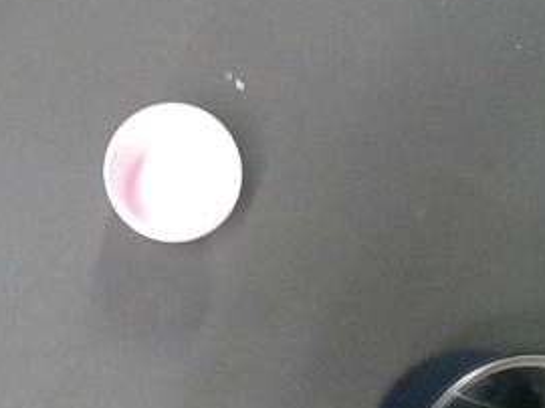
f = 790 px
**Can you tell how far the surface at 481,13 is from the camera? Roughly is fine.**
57 cm

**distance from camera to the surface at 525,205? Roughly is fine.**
57 cm

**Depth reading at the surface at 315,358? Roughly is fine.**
53 cm

